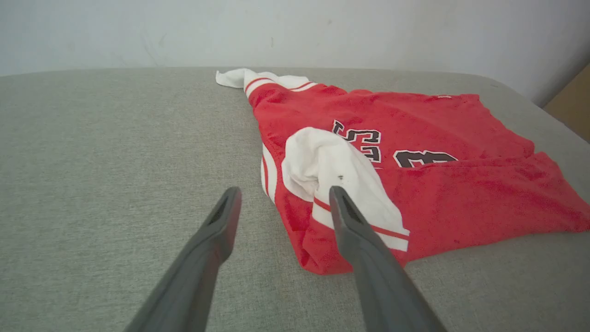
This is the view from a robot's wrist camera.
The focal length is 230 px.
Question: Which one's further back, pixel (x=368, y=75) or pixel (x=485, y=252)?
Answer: Pixel (x=368, y=75) is the farther one.

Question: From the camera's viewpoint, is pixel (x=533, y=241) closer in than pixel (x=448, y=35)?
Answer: yep

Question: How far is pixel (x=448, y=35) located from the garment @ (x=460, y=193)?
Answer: It's about 22.0 inches.

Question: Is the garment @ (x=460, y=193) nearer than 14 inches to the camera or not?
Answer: yep

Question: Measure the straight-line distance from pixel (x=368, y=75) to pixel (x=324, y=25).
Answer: Around 7.6 inches.

